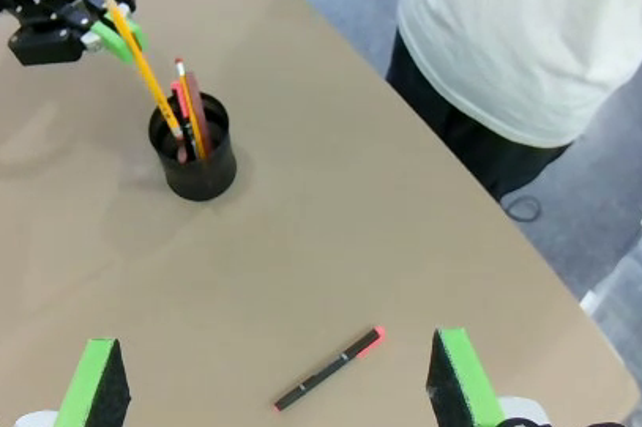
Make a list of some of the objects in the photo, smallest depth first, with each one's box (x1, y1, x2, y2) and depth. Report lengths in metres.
- black marker pen: [274, 326, 385, 411], 0.562 m
- brown pencil: [185, 72, 215, 154], 0.575 m
- black pen cup: [148, 93, 237, 202], 0.593 m

